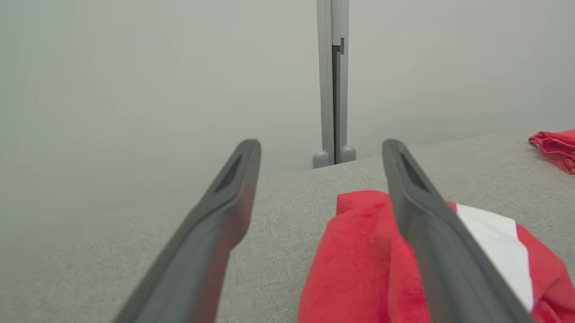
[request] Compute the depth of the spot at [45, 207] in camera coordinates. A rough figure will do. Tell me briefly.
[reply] The spot at [45, 207] sits about 72 centimeters away.
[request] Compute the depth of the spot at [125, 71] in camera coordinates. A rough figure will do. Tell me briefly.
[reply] The spot at [125, 71] sits about 61 centimeters away.
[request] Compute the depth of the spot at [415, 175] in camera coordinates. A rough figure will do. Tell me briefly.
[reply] The spot at [415, 175] sits about 8 centimeters away.
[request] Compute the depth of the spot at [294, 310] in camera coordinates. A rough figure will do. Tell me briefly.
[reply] The spot at [294, 310] sits about 26 centimeters away.
